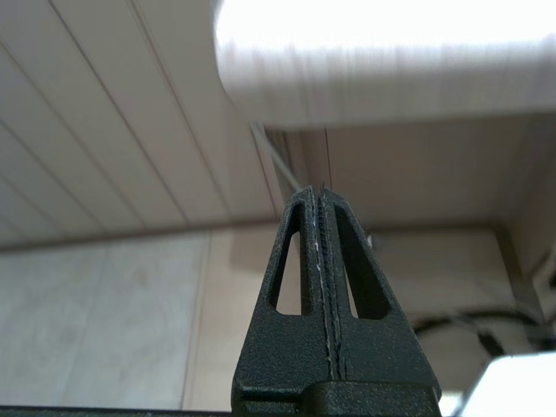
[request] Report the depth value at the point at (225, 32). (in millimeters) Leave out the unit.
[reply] 242
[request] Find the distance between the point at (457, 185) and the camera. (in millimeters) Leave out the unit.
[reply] 759
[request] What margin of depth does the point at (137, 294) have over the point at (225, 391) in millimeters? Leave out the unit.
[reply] 192
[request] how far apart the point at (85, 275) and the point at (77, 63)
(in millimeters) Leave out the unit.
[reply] 698
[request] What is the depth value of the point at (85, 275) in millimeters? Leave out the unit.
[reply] 1153
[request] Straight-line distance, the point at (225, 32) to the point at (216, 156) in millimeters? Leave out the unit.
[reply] 656
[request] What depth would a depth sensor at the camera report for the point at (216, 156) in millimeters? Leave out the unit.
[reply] 889
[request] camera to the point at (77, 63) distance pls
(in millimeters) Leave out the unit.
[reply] 690
